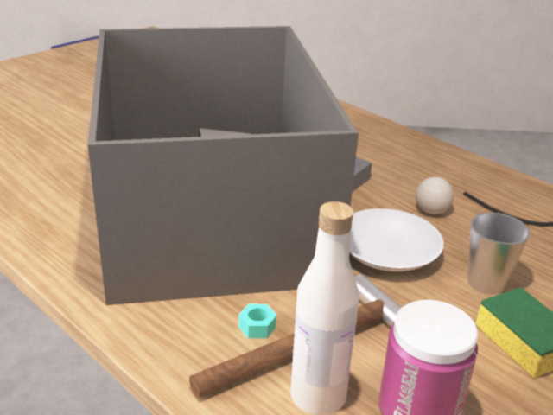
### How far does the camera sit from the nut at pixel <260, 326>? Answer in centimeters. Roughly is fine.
81

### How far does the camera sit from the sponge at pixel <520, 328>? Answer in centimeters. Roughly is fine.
79

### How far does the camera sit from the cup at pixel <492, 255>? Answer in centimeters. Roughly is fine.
87

